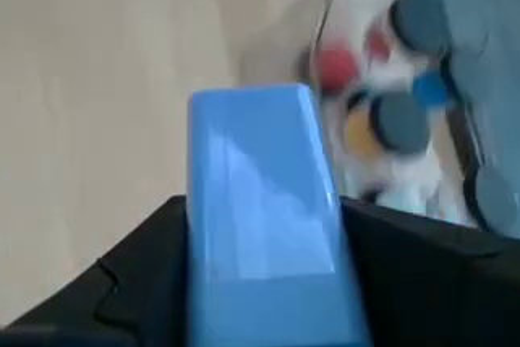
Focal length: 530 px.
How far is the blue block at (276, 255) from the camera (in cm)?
8.3
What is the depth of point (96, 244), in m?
0.308
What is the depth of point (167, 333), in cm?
7.4
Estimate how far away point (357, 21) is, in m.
0.389
